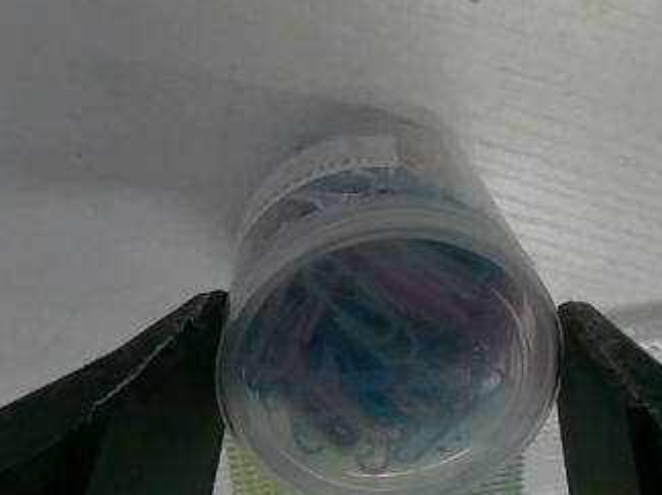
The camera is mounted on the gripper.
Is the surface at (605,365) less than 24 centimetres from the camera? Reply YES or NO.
YES.

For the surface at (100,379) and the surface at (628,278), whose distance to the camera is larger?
The surface at (628,278).

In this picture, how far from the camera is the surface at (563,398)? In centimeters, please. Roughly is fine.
14 centimetres.

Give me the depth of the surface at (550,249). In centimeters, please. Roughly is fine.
20 centimetres.

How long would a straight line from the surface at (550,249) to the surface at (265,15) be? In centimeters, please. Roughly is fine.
9 centimetres.

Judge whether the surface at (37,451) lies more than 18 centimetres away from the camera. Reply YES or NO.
NO.

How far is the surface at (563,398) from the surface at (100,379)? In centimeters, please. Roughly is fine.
8 centimetres.

